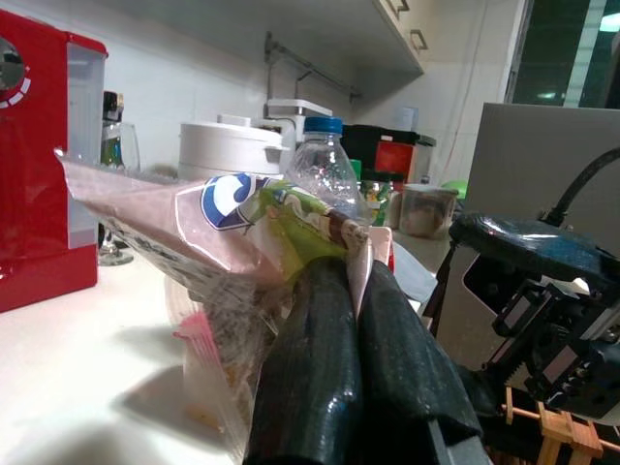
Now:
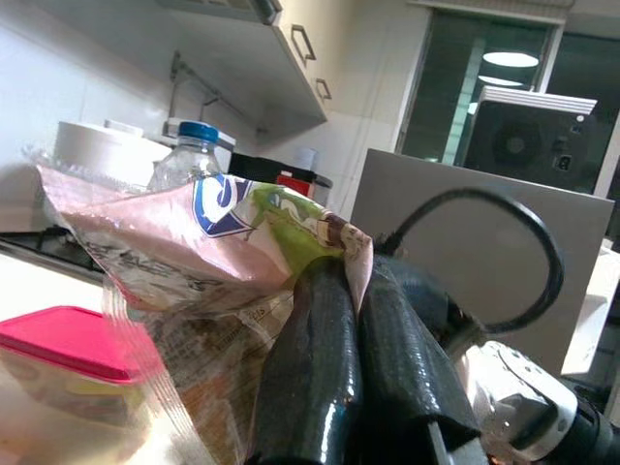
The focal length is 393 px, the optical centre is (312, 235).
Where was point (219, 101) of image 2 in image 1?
[312, 73]
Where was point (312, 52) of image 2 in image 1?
[405, 3]
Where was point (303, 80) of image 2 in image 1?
[397, 35]
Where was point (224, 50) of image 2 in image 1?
[313, 21]
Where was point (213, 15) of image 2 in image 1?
out of view
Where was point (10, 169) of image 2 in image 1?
[147, 171]
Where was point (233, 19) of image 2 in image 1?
out of view
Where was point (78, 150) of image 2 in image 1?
[199, 148]
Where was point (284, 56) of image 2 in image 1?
[375, 14]
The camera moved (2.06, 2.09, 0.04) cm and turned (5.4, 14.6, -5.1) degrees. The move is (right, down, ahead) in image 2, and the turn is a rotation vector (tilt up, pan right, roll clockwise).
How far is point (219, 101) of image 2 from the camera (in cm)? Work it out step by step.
In image 1: (312, 73)
Lens distortion: small
Corrected for the turn = (312, 73) rotated by (-5.4, -14.6, 5.1) degrees = (224, 107)
Parallax in y = 107 − 101 = 6 px, too small to triangulate
Depth ≈ 123.1 cm
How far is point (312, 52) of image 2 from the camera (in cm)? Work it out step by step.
In image 1: (405, 3)
Lens distortion: small
Corrected for the turn = (405, 3) rotated by (-5.4, -14.6, 5.1) degrees = (318, 61)
Parallax in y = 61 − 52 = 9 px, too small to triangulate
Depth ≈ 111.8 cm
